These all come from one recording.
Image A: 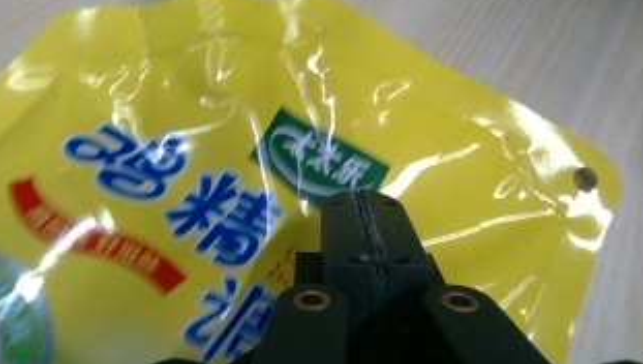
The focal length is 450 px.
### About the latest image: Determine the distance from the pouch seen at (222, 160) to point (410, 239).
1.7 inches

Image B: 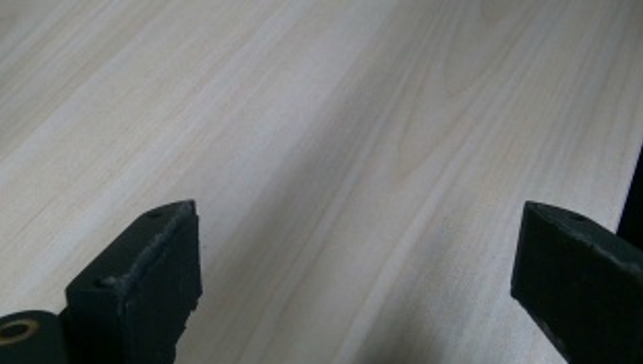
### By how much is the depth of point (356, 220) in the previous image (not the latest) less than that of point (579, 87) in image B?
3.3 inches

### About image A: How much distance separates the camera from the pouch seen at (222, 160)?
3.8 inches

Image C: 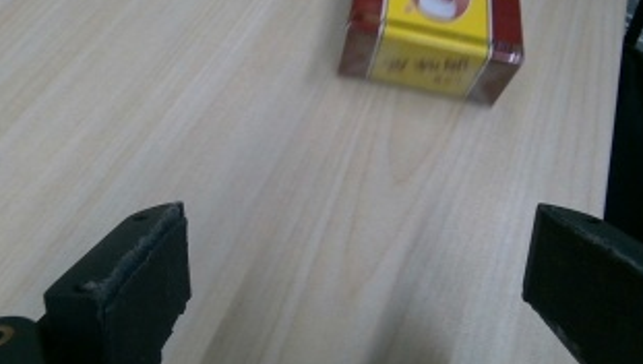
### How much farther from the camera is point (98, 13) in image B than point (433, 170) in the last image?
1.3 inches

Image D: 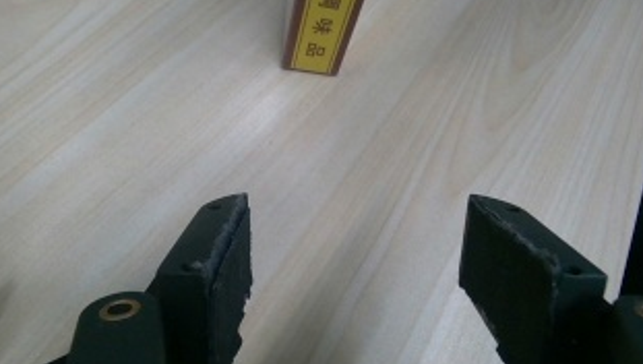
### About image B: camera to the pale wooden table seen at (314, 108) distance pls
6.5 inches

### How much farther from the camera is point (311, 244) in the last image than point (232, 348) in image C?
1.2 inches

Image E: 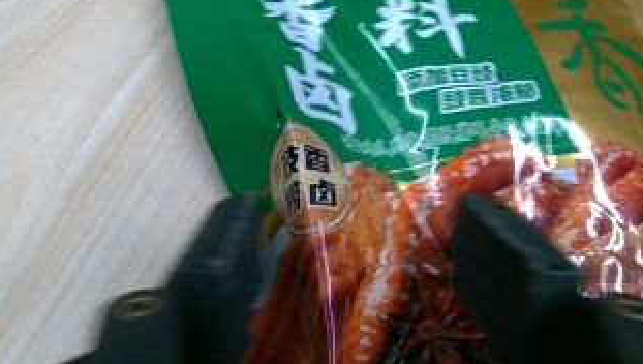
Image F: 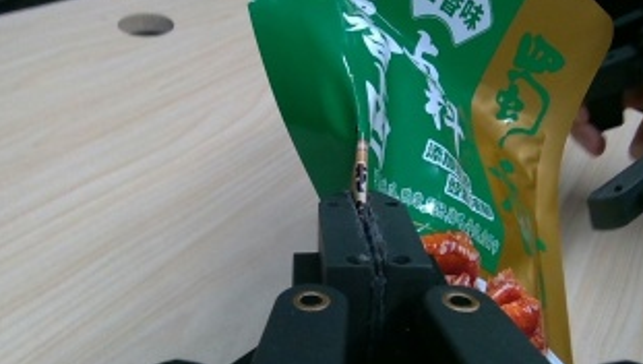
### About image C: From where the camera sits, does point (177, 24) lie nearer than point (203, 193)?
No

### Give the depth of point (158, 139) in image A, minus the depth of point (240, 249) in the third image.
-1.4 inches

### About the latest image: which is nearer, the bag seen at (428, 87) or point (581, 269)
The bag seen at (428, 87)

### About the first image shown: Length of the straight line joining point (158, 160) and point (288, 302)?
1.7 inches

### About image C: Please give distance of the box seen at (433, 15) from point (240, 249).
3.9 inches

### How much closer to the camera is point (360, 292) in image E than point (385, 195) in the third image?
2.5 inches

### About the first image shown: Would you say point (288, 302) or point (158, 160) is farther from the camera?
Point (158, 160)

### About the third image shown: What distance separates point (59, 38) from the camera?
6.3 inches

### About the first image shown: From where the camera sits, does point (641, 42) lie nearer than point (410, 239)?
No

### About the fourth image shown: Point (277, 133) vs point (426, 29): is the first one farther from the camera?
No

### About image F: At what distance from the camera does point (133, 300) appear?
8.5 inches

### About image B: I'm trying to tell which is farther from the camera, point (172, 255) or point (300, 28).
Point (300, 28)

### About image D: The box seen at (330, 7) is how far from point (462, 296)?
4.3 inches

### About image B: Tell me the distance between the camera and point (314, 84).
6.7 inches

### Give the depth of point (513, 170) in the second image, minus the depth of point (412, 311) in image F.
3.0 inches

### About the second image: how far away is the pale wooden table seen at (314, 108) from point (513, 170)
2.9 inches

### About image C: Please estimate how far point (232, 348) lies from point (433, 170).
3.4 inches

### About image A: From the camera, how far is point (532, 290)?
4.1 inches

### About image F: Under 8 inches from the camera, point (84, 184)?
No

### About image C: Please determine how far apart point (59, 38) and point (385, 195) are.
5.1 inches

